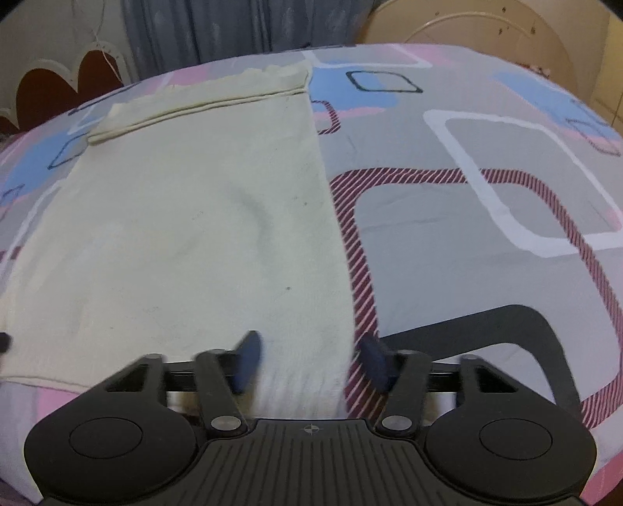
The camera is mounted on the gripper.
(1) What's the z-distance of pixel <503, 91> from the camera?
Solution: 38.5 cm
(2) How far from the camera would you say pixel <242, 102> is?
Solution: 34.8 cm
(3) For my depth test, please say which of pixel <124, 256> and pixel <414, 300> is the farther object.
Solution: Pixel <124, 256>
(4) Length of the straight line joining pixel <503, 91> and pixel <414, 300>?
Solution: 52.1 cm
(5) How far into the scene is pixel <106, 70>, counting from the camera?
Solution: 100.5 cm
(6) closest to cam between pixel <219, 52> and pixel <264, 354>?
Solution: Pixel <264, 354>
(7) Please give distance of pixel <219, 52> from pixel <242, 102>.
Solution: 119.6 cm
